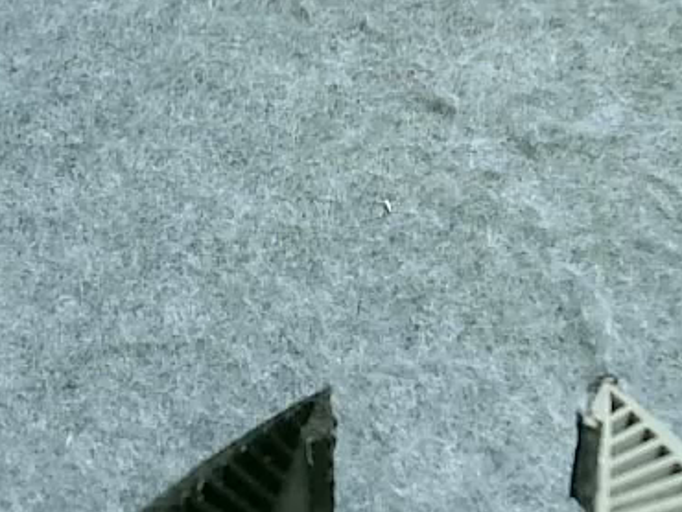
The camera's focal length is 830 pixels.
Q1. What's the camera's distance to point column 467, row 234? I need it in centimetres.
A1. Approximately 17.5 centimetres.

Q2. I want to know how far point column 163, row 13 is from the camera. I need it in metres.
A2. Approximately 0.216 metres.

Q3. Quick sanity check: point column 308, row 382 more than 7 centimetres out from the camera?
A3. Yes.

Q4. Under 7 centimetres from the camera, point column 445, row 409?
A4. No.

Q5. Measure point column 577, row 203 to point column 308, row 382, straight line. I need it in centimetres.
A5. Approximately 6.7 centimetres.

